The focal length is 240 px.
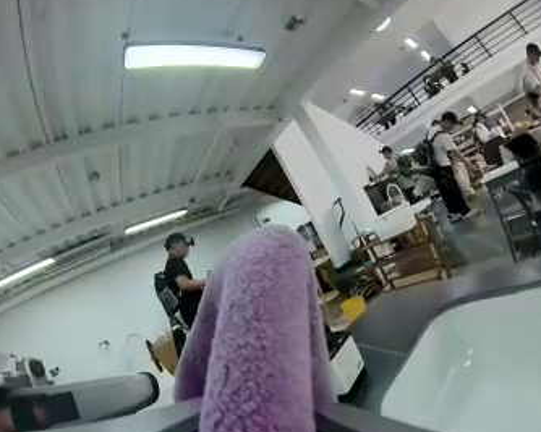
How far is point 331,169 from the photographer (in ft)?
10.14

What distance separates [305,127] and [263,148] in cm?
100.6

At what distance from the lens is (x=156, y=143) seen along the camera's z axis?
2.94 meters

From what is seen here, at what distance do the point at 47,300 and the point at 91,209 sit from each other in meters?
2.38

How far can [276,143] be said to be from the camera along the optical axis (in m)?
4.10

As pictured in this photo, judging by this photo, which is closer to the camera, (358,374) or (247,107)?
(358,374)

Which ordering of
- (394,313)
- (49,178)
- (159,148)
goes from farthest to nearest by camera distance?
(159,148) > (49,178) > (394,313)

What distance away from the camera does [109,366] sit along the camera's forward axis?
354.5 cm

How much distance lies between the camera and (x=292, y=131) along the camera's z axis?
428.9 centimetres

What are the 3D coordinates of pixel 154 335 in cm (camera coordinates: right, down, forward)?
(-233.0, 231.2, 415.1)

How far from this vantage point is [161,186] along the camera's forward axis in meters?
3.96

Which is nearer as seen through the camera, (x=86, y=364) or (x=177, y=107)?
(x=177, y=107)

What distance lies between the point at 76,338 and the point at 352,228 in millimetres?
5400

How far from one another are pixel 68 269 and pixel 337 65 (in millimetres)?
5466

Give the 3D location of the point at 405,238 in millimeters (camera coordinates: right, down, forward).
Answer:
(1811, 244, 3073)

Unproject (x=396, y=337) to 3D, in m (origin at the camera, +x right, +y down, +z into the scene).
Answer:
(0.212, 0.191, 0.346)

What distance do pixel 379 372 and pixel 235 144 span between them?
13.404 feet

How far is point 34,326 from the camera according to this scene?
3.21 meters

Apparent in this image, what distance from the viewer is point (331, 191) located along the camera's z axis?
162.70 inches

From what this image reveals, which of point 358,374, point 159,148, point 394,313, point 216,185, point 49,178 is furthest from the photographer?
point 216,185

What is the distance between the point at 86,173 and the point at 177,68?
5.400 ft

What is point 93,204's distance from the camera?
3173 millimetres

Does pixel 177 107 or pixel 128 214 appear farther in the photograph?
pixel 128 214
